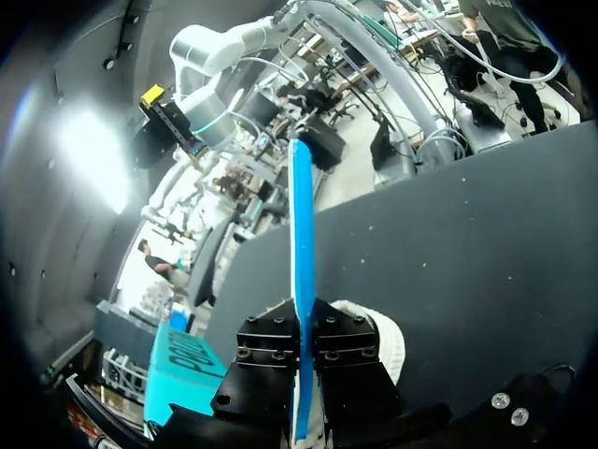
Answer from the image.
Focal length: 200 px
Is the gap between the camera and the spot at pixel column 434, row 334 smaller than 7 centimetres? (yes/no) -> No.
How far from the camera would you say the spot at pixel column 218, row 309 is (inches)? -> 21.2 inches.
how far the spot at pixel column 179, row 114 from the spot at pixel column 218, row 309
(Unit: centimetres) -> 53.4 centimetres.
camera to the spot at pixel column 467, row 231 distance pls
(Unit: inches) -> 5.2 inches.
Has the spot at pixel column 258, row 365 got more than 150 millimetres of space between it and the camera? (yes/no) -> No.
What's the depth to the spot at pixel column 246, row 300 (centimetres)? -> 40.9 centimetres.
